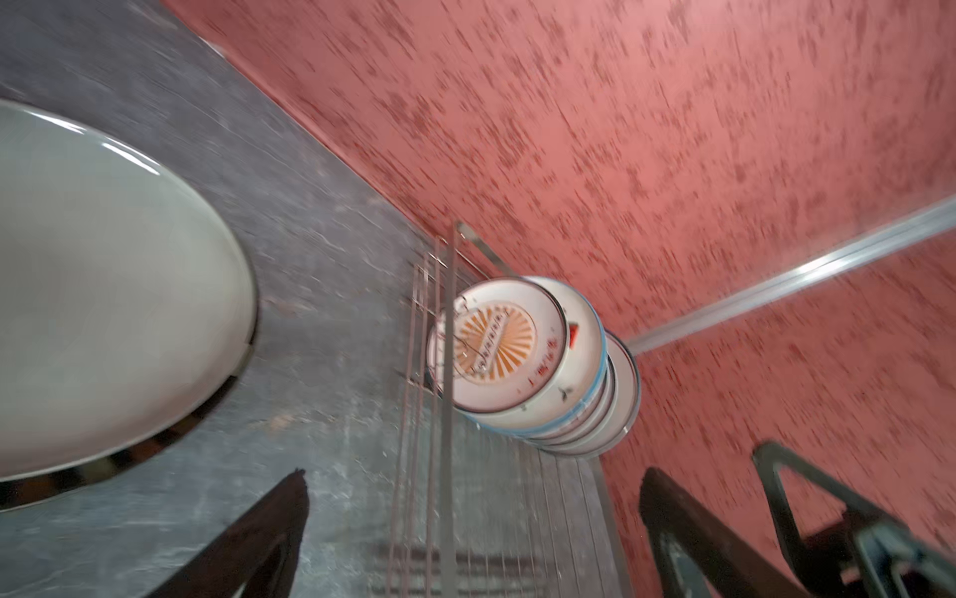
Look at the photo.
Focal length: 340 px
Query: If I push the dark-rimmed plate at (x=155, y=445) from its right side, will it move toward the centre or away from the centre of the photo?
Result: Away from the centre.
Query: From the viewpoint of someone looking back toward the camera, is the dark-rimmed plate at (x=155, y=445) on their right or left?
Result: Right.
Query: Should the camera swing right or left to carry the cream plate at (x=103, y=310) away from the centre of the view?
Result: Right.
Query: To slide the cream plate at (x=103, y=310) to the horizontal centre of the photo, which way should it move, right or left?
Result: Right.
